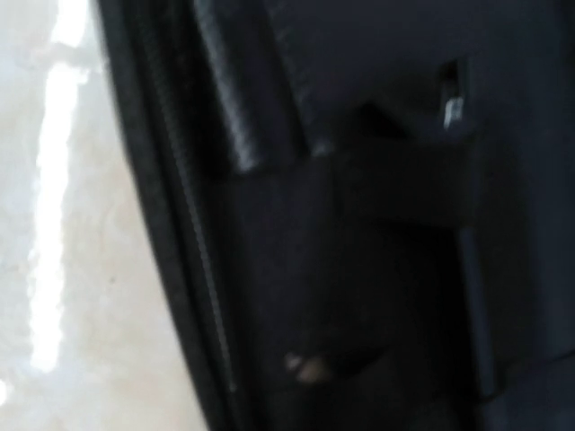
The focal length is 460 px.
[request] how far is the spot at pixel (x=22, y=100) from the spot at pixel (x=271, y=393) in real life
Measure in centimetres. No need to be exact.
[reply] I'd say 9 cm.
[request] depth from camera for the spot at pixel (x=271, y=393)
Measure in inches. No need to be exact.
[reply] The depth is 4 in.
